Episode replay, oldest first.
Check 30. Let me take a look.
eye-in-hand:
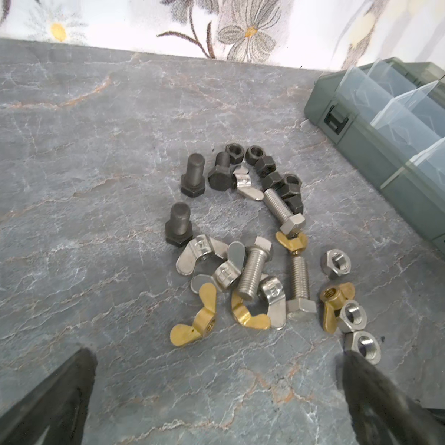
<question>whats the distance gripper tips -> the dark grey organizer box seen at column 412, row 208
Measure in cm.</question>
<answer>29.9 cm</answer>
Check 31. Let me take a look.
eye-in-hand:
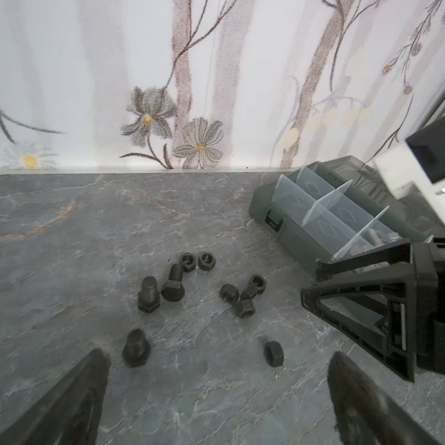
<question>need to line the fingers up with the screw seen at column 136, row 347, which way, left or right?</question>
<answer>left</answer>
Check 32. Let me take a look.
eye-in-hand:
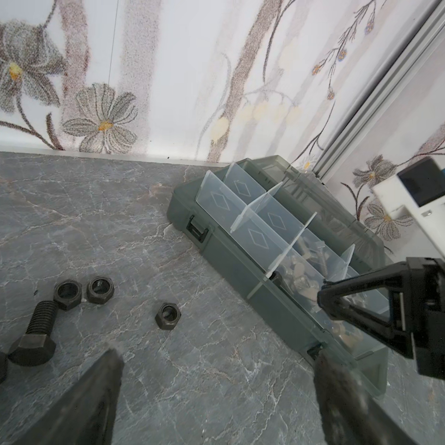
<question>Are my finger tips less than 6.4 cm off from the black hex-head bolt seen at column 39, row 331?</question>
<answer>no</answer>
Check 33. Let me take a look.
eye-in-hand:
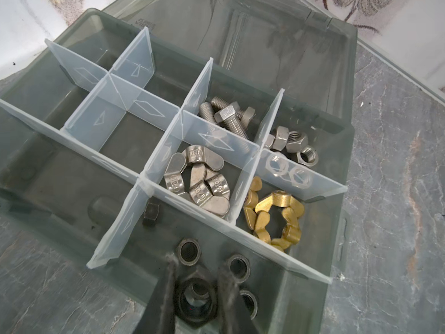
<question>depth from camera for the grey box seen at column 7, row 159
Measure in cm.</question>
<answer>18.4 cm</answer>
